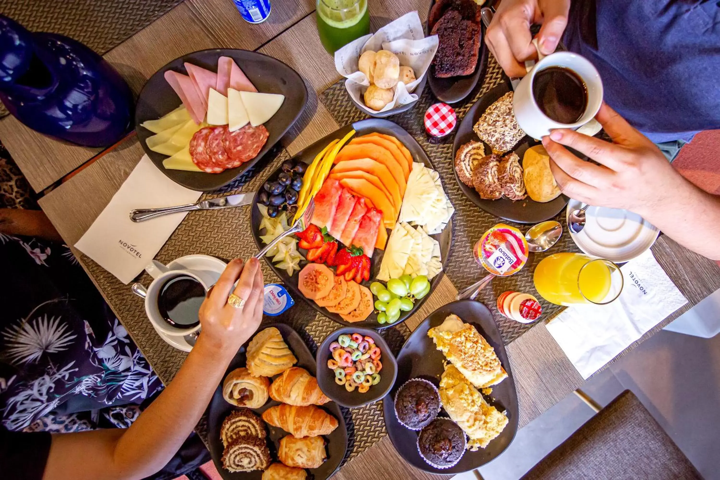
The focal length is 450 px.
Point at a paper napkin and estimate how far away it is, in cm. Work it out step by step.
Pixel: (617, 316)
Edges: (567, 355), (669, 278)
Apparent size = sqrt((669 - 567)^2 + (355 - 278)^2) = 128 px
True size: about 20.5 cm
Distance = focal length * true size / apparent size = 450 * 20.5 / 128 = 72.1 cm
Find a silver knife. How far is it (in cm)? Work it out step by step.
Pixel: (191, 207)
Edges: (130, 216), (254, 197)
Apparent size = sqrt((254 - 130)^2 + (216 - 197)^2) = 125 px
True size: about 19.4 cm
Distance = focal length * true size / apparent size = 450 * 19.4 / 125 = 69.8 cm
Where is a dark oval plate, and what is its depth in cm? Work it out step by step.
Pixel: (376, 253)
Edges: (343, 324), (369, 118)
Apparent size = sqrt((369 - 343)^2 + (324 - 118)^2) = 208 px
True size: about 33.1 cm
Distance = focal length * true size / apparent size = 450 * 33.1 / 208 = 71.6 cm
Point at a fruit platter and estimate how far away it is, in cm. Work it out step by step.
Pixel: (358, 224)
Edges: (340, 129), (377, 327)
Apparent size = sqrt((377 - 340)^2 + (327 - 129)^2) = 201 px
True size: about 31.8 cm
Distance = focal length * true size / apparent size = 450 * 31.8 / 201 = 71.2 cm
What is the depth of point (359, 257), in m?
0.71
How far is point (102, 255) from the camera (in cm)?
69.8
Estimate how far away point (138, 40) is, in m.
0.72
